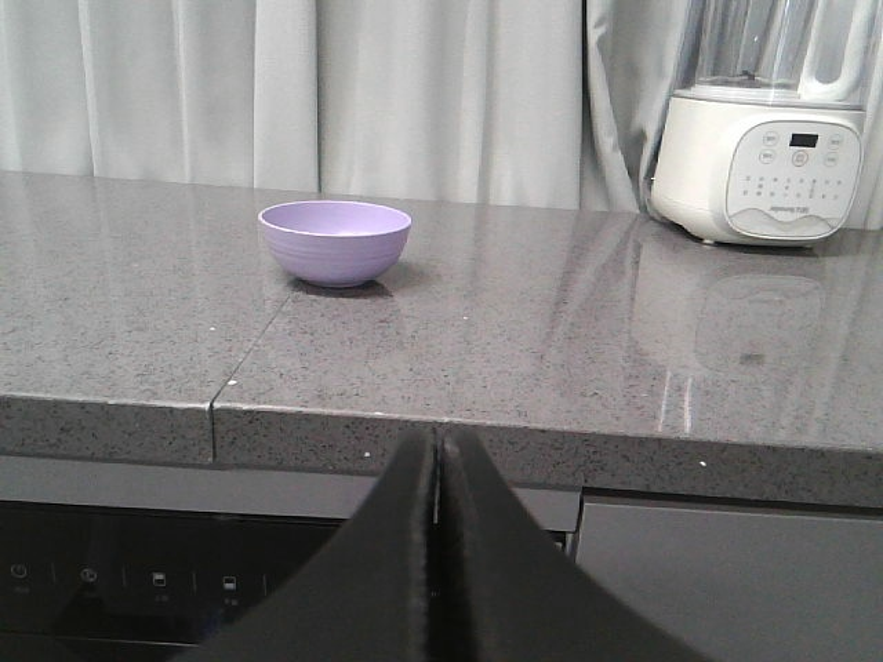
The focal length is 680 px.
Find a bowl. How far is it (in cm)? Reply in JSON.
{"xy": [329, 242], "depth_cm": 55.0}
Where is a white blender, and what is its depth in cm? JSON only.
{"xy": [759, 166], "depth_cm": 76.2}
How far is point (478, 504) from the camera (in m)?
0.090
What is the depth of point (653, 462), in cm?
40.5
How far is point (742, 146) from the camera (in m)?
0.757
